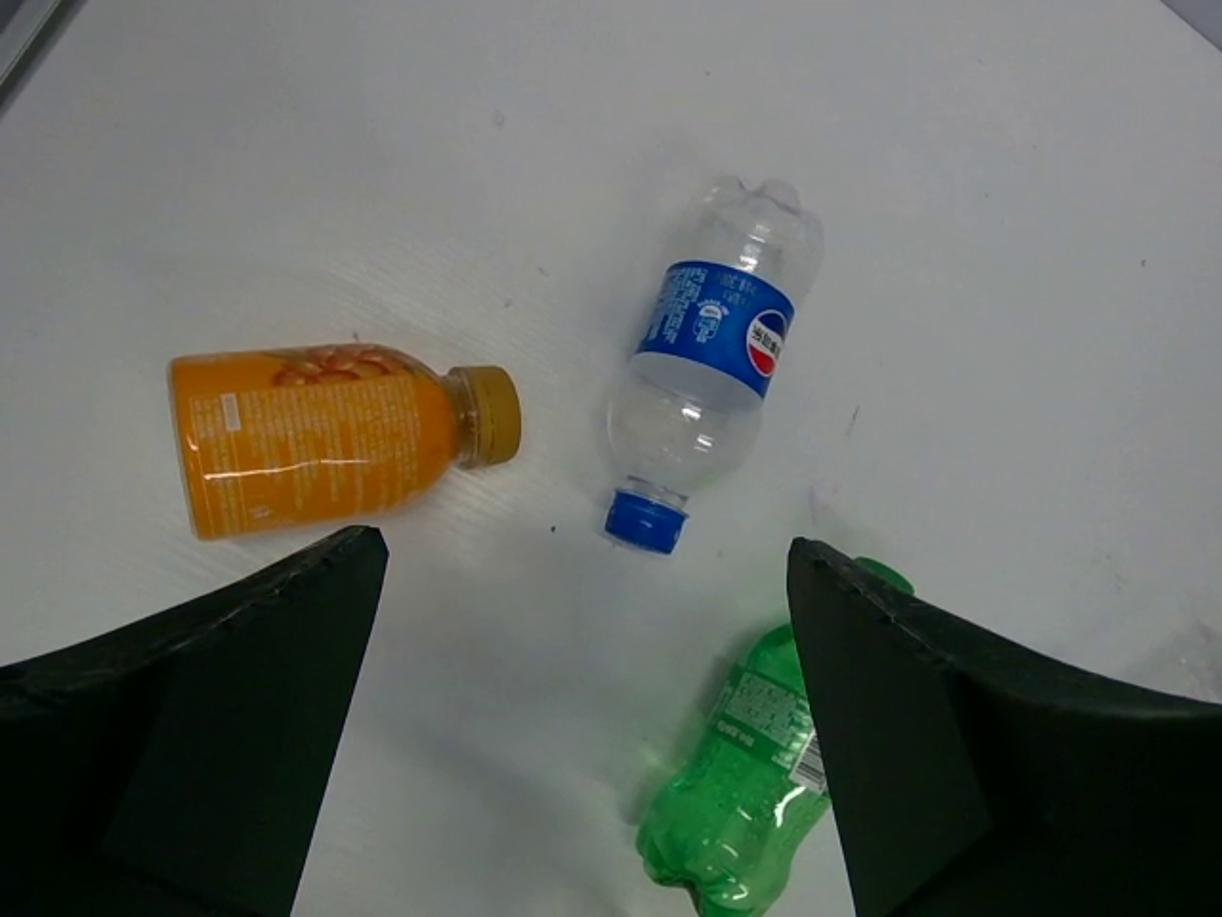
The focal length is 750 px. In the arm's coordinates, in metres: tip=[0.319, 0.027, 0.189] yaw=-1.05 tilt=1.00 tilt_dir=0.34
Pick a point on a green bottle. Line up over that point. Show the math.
Green bottle: pixel (749, 812)
Going straight down, the gripper lands at: (483, 542)
Offset right in the image ≈ 0.100 m
Offset up in the image ≈ -0.103 m
Image right, in the arm's axes = (cos(yaw), sin(yaw)) = (cos(-1.05), sin(-1.05)) = (0.498, -0.867)
Image up, in the arm's axes = (-sin(yaw), cos(yaw)) = (0.867, 0.498)
Move = offset right * image right + offset up * image up = 0.100 * (0.498, -0.867) + (-0.103) * (0.867, 0.498) = (-0.040, -0.138) m
New position = tip + move = (0.319, 0.027) + (-0.040, -0.138) = (0.279, -0.111) m
Distance to move = sqrt((-0.040)^2 + (-0.138)^2) = 0.144 m
Lined up already (within 0.02 m)? 0.144 >= 0.02, so no
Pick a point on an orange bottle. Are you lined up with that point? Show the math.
Orange bottle: pixel (316, 436)
Going straight down, the gripper lands at: (483, 542)
Offset right in the image ≈ -0.061 m
Offset up in the image ≈ 0.034 m
Image right, in the arm's axes = (cos(yaw), sin(yaw)) = (cos(-1.05), sin(-1.05)) = (0.498, -0.867)
Image up, in the arm's axes = (-sin(yaw), cos(yaw)) = (0.867, 0.498)
Move = offset right * image right + offset up * image up = -0.061 * (0.498, -0.867) + 0.034 * (0.867, 0.498) = (-0.001, 0.070) m
New position = tip + move = (0.319, 0.027) + (-0.001, 0.070) = (0.318, 0.097) m
Distance to move = sqrt((-0.001)^2 + 0.070^2) = 0.070 m
Lined up (within 0.02 m)? 0.070 >= 0.02, so no
